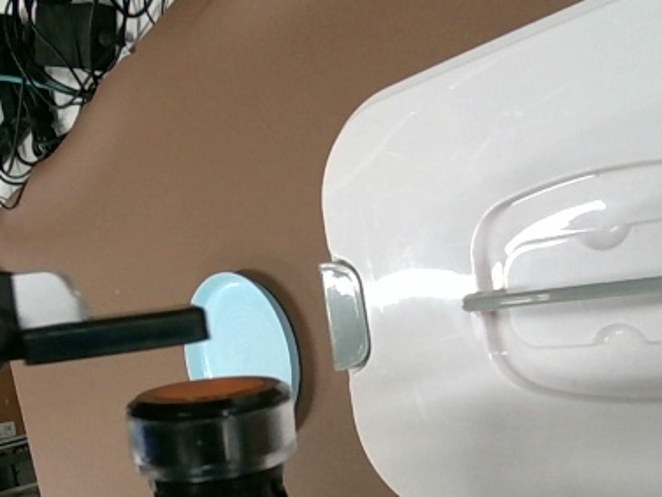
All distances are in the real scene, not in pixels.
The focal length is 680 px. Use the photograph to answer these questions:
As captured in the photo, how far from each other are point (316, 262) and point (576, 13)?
363 millimetres

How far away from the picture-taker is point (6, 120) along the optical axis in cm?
103.2

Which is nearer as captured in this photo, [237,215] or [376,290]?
[376,290]

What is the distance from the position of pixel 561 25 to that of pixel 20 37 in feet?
2.924

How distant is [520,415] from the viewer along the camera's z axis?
1.074 feet

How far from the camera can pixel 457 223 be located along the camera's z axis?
34.4 centimetres

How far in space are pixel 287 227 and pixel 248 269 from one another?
0.074m

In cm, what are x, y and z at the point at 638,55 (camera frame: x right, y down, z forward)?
(12.0, -7.5, 28.2)

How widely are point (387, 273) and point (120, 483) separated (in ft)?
2.483

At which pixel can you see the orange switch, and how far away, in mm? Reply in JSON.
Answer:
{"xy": [211, 457], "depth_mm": 120}

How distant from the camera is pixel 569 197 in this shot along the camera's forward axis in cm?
30.5

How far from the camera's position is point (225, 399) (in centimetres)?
12.5

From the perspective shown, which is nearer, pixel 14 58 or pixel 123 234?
pixel 123 234

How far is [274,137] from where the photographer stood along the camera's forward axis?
658 millimetres

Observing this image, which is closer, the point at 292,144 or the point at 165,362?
the point at 292,144

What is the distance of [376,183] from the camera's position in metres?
0.377

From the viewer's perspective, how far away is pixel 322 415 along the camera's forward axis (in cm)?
63.3

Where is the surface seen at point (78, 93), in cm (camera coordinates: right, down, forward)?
(-34.1, -20.8, 90.3)
